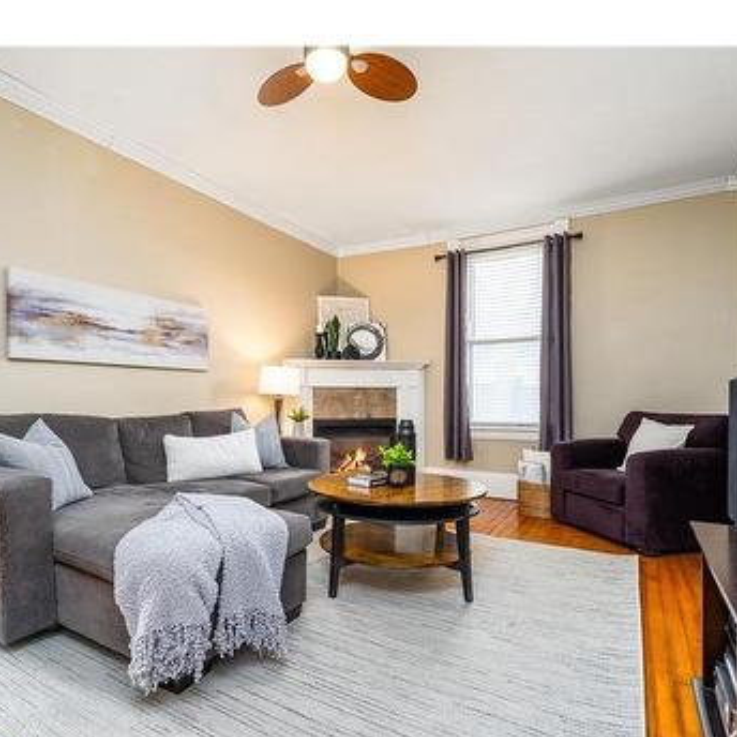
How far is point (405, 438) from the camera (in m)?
4.121
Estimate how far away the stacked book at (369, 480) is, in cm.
260.9
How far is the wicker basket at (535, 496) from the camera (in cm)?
393.2
